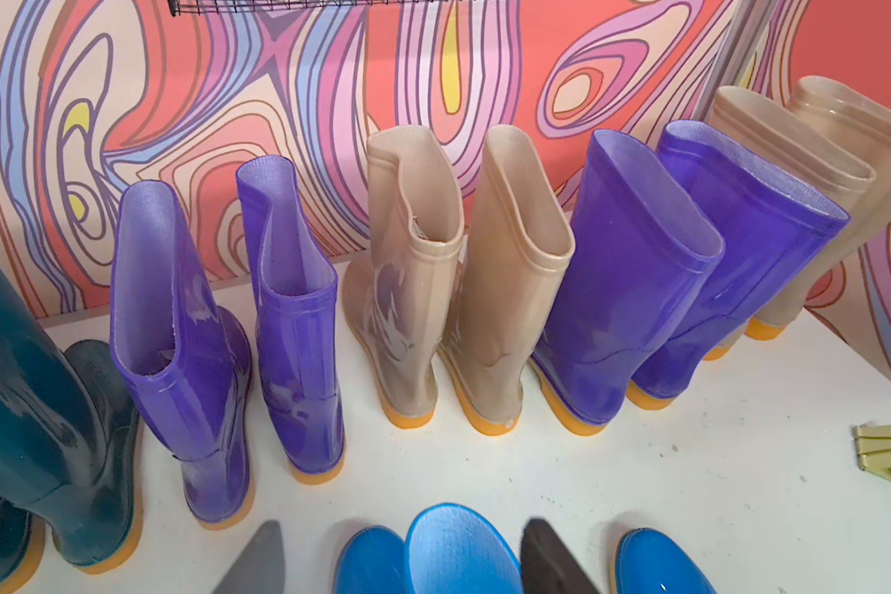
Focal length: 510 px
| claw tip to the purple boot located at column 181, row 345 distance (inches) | 9.0 |
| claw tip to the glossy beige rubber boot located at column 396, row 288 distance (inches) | 12.7 |
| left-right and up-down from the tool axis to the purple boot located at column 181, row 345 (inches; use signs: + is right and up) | (-4.9, -3.1) |
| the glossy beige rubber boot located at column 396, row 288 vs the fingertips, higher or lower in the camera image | higher |
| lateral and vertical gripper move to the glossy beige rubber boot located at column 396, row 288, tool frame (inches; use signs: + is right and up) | (-0.2, -4.6) |
